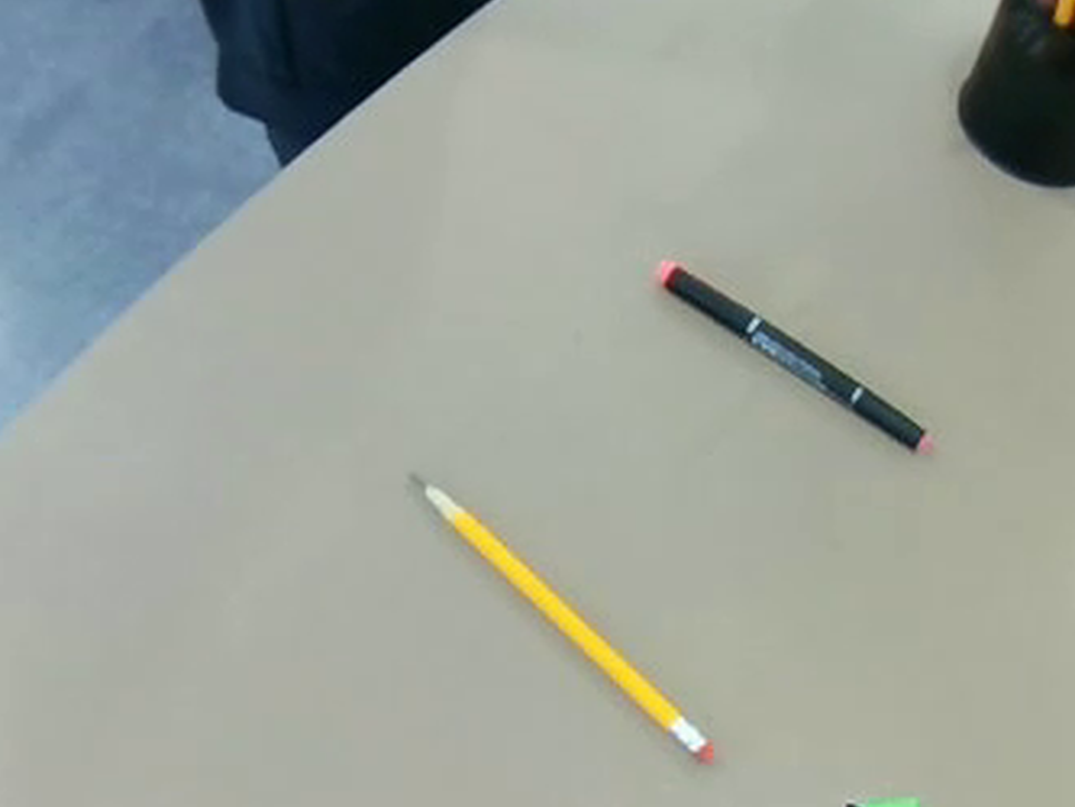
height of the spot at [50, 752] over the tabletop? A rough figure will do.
approximately 0 cm
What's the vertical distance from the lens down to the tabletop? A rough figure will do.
approximately 43 cm
